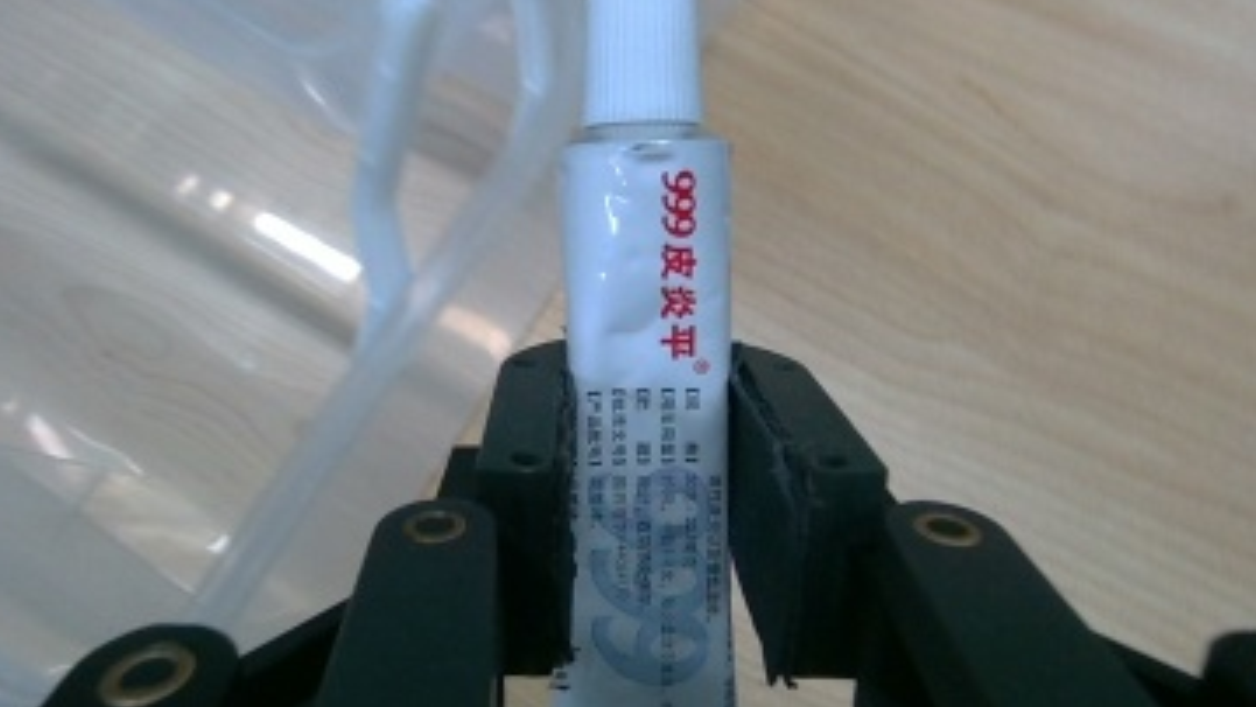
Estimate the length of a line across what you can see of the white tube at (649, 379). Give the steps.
Real span ≈ 1.9 cm
Opposite edges: (575, 379), (725, 379)
Span in the image = 725 - 575 = 150 px
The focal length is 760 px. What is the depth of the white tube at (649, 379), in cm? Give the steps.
Depth = focal length · real span / span in the image = 760 · 1.9 / 150 = 9.6 cm
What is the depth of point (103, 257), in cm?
26.5
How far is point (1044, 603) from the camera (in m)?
0.061
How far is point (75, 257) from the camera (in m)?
0.266
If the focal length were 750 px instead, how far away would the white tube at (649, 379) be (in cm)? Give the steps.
Depth = focal length · real span / span in the image = 750 · 1.9 / 150 = 9.5 cm
